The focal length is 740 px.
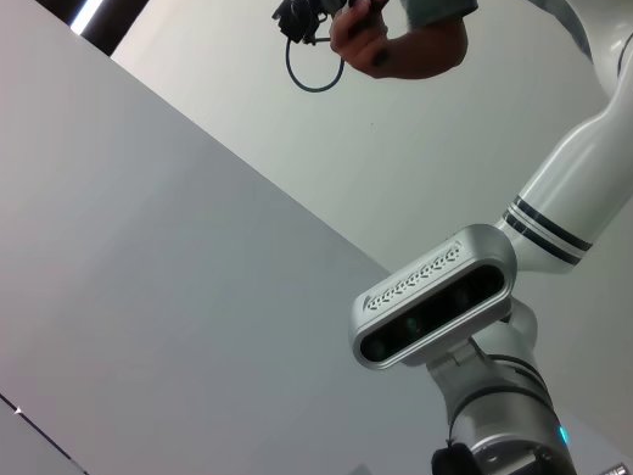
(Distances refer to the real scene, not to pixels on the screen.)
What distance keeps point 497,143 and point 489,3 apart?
1.682 feet

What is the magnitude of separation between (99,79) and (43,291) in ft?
0.915

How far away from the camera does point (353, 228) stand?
110.34 inches

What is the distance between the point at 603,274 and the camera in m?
2.761

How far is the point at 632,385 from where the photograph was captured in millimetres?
2752

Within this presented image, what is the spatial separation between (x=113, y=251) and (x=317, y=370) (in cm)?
29.2

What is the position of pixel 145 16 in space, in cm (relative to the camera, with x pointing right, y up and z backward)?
(-69.5, 89.9, -300.0)

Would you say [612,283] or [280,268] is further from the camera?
[612,283]

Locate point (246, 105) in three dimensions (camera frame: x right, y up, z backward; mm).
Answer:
(-275, 520, -2897)

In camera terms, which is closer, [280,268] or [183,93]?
[280,268]

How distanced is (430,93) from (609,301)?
3.293 feet

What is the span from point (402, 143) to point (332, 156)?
26.5 centimetres

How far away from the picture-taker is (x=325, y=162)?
2819mm

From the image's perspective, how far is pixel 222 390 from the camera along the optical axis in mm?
884

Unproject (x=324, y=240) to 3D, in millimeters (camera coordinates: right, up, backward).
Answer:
(10, -4, -898)

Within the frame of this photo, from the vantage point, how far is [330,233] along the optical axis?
0.900 meters

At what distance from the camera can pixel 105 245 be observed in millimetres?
922

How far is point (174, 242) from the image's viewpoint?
0.914m

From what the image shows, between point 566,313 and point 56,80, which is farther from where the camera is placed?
point 566,313

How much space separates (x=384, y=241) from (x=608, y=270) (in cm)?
81.9

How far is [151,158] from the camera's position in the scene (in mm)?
932
